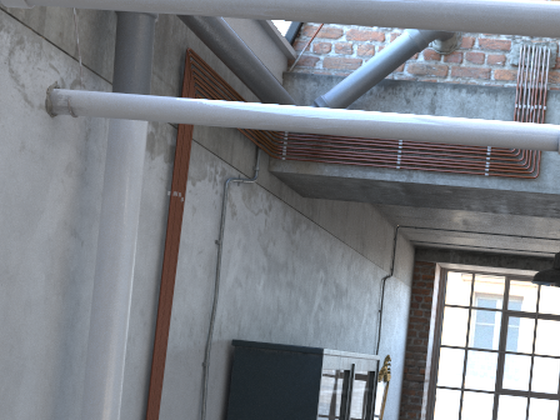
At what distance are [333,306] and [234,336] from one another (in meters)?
3.11

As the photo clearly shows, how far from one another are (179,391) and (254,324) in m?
1.45

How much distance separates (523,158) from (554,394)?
30.5ft

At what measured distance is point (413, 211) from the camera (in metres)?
12.0

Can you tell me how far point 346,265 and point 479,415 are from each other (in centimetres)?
623

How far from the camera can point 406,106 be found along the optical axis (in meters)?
7.26

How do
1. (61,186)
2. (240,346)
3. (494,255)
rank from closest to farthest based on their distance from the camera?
(61,186) < (240,346) < (494,255)

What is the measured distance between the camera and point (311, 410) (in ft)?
21.6

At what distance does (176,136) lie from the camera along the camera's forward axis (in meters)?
5.59

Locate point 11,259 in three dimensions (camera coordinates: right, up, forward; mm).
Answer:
(-949, -182, 4095)

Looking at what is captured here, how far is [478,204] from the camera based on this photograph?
7773 millimetres

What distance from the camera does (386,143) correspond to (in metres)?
7.23

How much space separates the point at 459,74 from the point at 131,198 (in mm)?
3465

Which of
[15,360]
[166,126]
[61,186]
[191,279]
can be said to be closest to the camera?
[15,360]

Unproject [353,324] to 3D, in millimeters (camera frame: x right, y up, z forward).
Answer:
(725, -1137, 11004)

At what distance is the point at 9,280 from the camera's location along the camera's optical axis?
4.08 metres

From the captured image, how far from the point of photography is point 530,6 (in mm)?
2637

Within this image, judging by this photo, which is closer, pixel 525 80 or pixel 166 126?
pixel 166 126

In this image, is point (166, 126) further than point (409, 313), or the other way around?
point (409, 313)

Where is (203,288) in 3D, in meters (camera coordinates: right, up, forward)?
(-0.42, -0.44, 6.25)

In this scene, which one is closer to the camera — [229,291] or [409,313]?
[229,291]

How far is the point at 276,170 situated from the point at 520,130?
3629 millimetres

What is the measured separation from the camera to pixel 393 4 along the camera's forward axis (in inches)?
107
